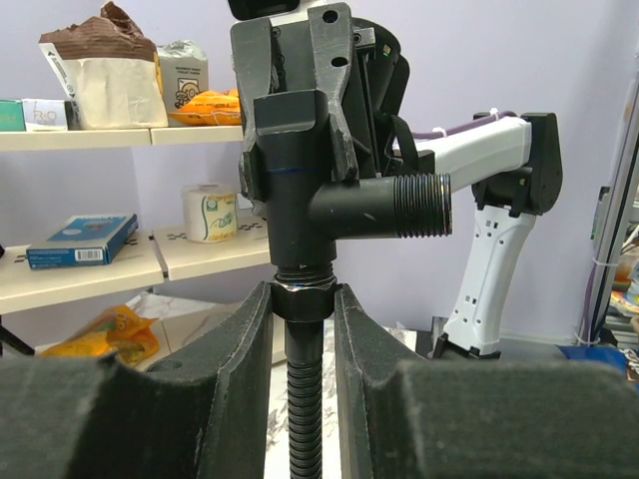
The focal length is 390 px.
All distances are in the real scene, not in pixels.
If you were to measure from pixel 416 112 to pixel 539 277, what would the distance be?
1.363ft

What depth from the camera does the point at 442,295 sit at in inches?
34.01

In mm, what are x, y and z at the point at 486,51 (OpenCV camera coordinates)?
(293, -343, 689)

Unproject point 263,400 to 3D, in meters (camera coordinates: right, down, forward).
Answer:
(-0.017, 0.044, 0.109)

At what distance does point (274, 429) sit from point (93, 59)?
22.10 inches

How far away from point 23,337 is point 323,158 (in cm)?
81.3

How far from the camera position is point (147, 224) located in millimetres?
1006

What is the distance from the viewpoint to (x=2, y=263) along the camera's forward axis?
0.61 m

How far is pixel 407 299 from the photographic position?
2.920 ft

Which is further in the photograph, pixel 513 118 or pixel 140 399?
pixel 513 118

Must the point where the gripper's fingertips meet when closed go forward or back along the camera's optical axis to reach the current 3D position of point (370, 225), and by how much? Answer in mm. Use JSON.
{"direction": "back", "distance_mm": 27}

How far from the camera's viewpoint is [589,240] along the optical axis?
0.74 meters

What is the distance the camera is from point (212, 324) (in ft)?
2.62

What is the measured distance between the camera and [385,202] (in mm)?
119

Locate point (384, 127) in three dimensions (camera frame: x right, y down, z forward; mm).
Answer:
(48, -89, 298)

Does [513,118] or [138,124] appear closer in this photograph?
[513,118]

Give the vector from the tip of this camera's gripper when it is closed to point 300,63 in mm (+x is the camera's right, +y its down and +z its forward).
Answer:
(-5, -114, 55)

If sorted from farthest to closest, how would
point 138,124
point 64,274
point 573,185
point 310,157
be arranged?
point 573,185
point 64,274
point 138,124
point 310,157

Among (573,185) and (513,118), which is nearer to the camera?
(513,118)

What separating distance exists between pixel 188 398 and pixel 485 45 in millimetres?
800

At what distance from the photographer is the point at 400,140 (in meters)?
0.31

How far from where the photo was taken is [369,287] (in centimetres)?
90.8

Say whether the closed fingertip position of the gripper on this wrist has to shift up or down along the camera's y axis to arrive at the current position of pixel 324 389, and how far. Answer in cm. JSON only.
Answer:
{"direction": "down", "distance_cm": 23.1}

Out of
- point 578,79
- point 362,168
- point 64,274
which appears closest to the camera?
point 362,168

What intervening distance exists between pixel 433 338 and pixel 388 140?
607 mm

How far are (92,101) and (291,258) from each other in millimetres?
497

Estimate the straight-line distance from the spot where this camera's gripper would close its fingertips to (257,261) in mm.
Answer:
513
